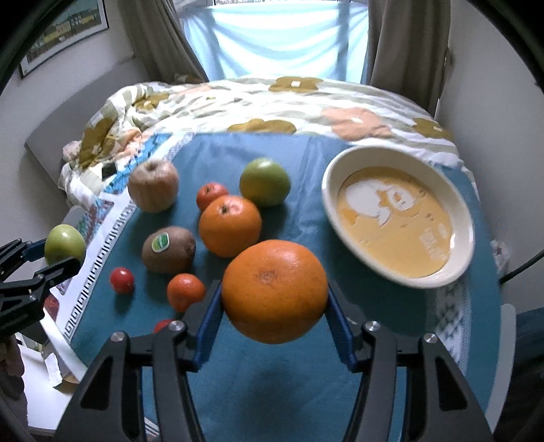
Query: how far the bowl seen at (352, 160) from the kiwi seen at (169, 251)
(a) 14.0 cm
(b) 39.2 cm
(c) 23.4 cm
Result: (c) 23.4 cm
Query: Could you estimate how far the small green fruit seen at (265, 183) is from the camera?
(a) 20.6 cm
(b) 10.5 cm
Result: (a) 20.6 cm
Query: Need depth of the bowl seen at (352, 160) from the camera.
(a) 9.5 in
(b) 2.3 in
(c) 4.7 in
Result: (a) 9.5 in
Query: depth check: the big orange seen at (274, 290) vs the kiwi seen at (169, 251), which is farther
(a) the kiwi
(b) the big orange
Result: (a) the kiwi
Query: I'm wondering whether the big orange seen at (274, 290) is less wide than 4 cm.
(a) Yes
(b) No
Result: (b) No
